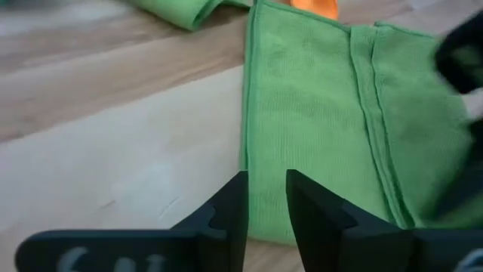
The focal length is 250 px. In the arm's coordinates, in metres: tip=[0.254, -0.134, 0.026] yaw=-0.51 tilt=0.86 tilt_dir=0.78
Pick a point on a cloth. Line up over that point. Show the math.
Cloth: at (185, 12)
Going straight down, the gripper lands at: (240, 200)
Error right in the image ≈ -0.048 m
Error up in the image ≈ 0.127 m
Image right, in the arm's axes = (cos(yaw), sin(yaw)) = (cos(-0.51), sin(-0.51)) = (0.873, -0.488)
Image up, in the arm's axes = (-sin(yaw), cos(yaw)) = (0.488, 0.873)
Move = error right · image right + error up · image up = -0.048 · (0.873, -0.488) + 0.127 · (0.488, 0.873) = (0.020, 0.134) m
Target = tip + move = (0.254, -0.134) + (0.020, 0.134) = (0.274, 0.000) m
Distance to move = √(0.020² + 0.134²) = 0.135 m
Already lined up (within 0.02 m)? 0.135 ≥ 0.02, so no
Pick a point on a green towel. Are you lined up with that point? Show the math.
Green towel: at (356, 120)
Going straight down, the gripper lands at: (240, 200)
Error right in the image ≈ 0.094 m
Error up in the image ≈ 0.068 m
Image right, in the arm's axes = (cos(yaw), sin(yaw)) = (cos(-0.51), sin(-0.51)) = (0.873, -0.488)
Image up, in the arm's axes = (-sin(yaw), cos(yaw)) = (0.488, 0.873)
Move = error right · image right + error up · image up = 0.094 · (0.873, -0.488) + 0.068 · (0.488, 0.873) = (0.115, 0.013) m
Target = tip + move = (0.254, -0.134) + (0.115, 0.013) = (0.369, -0.121) m
Distance to move = √(0.115² + 0.013²) = 0.116 m
Lined up (within 0.02 m)? 0.116 ≥ 0.02, so no
